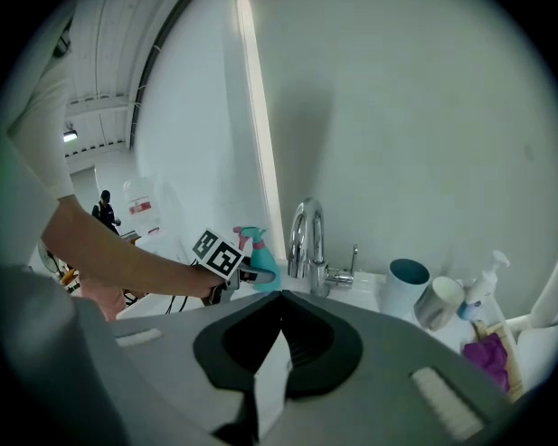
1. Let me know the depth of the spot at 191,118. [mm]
522
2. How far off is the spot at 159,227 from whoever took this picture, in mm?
954
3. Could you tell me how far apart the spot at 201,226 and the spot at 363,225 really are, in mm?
838
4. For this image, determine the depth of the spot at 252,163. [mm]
455
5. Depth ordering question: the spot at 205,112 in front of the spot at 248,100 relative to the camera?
nope
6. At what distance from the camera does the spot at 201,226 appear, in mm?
774
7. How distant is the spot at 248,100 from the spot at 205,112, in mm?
222
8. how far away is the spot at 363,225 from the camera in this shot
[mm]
423
